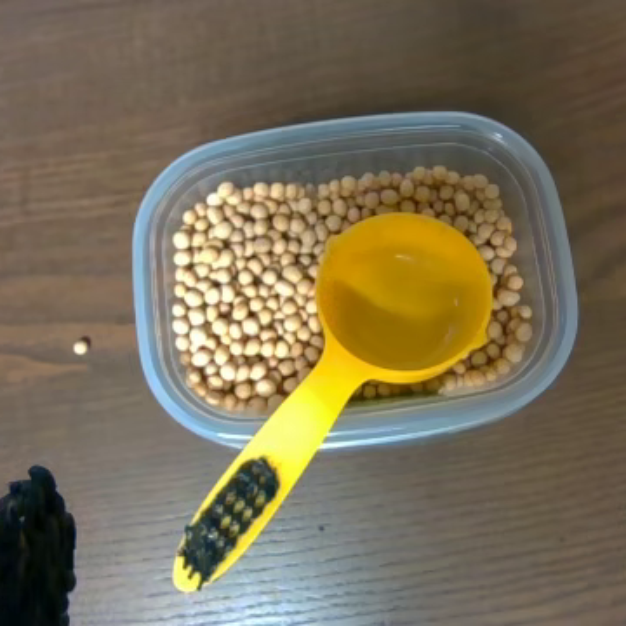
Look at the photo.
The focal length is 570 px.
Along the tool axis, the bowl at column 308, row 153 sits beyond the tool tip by 156 mm.
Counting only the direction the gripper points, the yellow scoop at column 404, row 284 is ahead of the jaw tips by 133 mm.
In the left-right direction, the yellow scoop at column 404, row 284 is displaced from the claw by 27 mm right.
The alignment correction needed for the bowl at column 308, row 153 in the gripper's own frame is 10 mm left and 35 mm up.
